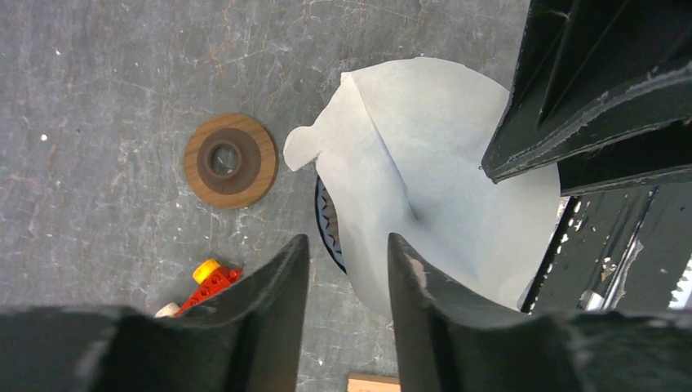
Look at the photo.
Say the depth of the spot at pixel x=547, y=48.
About 119 millimetres.
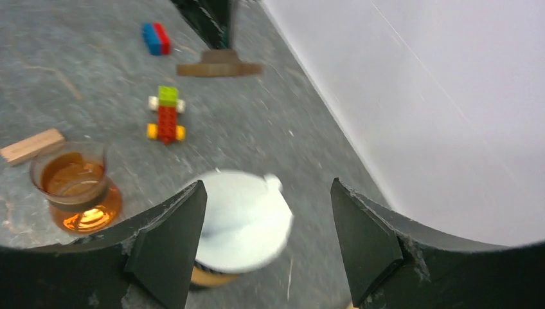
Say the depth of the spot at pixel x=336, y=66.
About 718 millimetres.
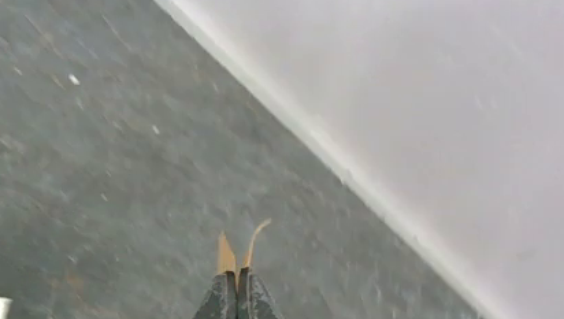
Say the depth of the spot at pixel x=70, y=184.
About 550 millimetres.
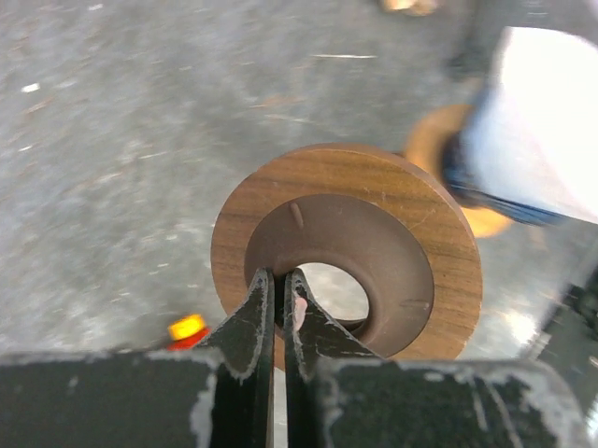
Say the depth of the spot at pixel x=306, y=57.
About 432 millimetres.
